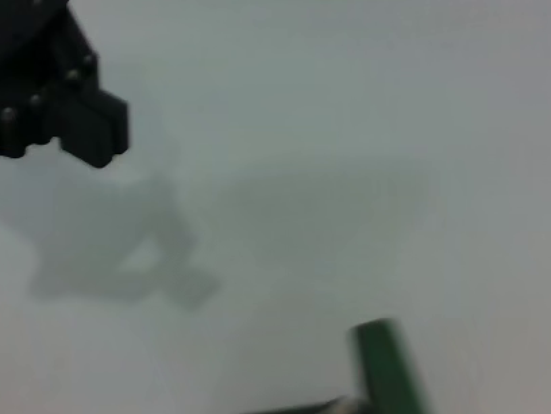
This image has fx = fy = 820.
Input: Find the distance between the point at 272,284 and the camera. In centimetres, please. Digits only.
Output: 41.2
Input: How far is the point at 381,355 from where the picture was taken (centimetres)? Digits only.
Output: 29.0
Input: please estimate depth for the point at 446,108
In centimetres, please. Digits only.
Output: 51.9
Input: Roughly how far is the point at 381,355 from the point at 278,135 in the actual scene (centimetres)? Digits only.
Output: 22.0
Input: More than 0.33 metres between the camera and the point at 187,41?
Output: yes
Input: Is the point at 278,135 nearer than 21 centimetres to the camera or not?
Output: no
